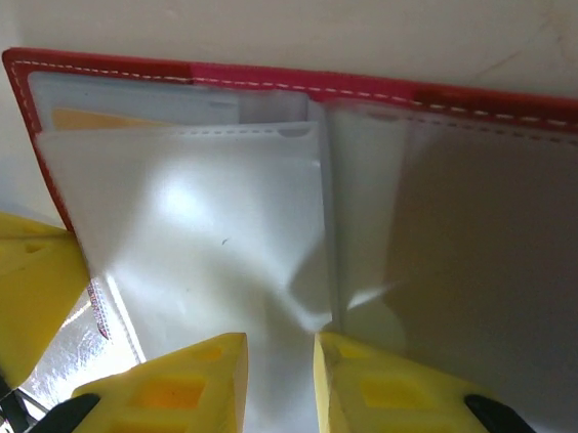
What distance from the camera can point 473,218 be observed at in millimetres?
68

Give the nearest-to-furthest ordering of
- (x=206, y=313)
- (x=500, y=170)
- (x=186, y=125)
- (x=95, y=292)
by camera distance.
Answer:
1. (x=500, y=170)
2. (x=186, y=125)
3. (x=206, y=313)
4. (x=95, y=292)

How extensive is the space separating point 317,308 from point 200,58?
2.29 inches

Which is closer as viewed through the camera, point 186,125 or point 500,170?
point 500,170

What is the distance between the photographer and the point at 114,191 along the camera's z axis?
10.1cm

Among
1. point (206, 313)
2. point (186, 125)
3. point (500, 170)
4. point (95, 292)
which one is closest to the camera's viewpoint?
point (500, 170)

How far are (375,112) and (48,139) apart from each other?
0.084m

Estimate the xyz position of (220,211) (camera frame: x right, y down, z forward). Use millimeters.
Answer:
(-15, -1, 89)

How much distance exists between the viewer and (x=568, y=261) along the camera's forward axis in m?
0.064

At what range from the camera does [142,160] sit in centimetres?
9.1

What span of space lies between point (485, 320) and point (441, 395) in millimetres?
19

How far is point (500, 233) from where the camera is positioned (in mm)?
67

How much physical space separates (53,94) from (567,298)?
0.390 feet

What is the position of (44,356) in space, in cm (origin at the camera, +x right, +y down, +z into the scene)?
(-12.5, 7.2, 20.2)

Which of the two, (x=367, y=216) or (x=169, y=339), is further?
(x=169, y=339)

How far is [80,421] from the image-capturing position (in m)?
0.057

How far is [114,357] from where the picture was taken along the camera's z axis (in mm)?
160

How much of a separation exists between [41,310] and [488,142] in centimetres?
11.6

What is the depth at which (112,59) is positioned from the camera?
0.283 ft

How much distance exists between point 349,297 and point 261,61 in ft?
0.168

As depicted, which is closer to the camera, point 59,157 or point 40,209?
point 59,157

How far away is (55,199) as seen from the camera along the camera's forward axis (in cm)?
12.3

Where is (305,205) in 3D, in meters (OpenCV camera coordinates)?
(0.003, -0.002, 0.079)
